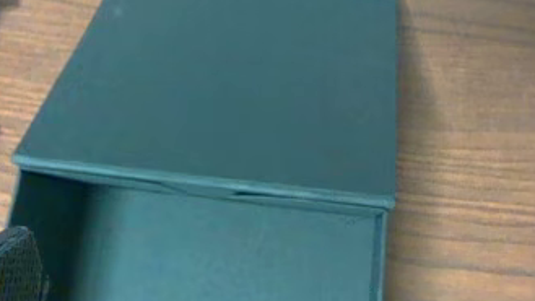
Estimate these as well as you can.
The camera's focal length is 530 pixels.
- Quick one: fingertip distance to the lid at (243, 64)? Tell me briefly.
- The fingertips are 24.3cm from the lid.
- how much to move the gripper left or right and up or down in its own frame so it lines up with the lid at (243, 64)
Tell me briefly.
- Go 2.9cm left and 6.0cm down.
